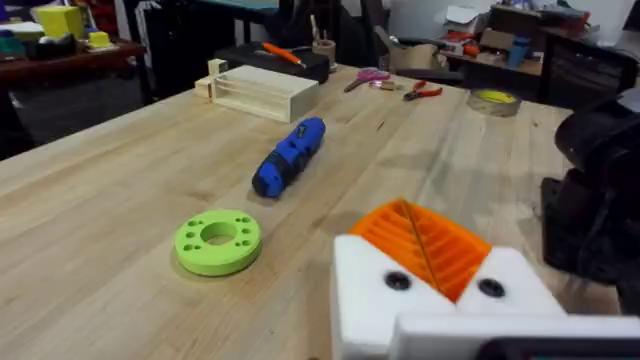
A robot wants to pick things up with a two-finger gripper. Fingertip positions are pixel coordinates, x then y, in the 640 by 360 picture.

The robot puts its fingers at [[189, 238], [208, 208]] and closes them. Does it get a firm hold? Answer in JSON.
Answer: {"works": false, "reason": "finger_hits_object"}

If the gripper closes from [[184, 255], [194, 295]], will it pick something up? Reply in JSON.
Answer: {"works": false, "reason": "finger_hits_object"}

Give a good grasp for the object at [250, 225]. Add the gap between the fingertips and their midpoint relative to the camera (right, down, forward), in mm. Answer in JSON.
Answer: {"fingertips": [[168, 286], [227, 241]], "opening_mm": 77, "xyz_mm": [-120, 80, 372]}

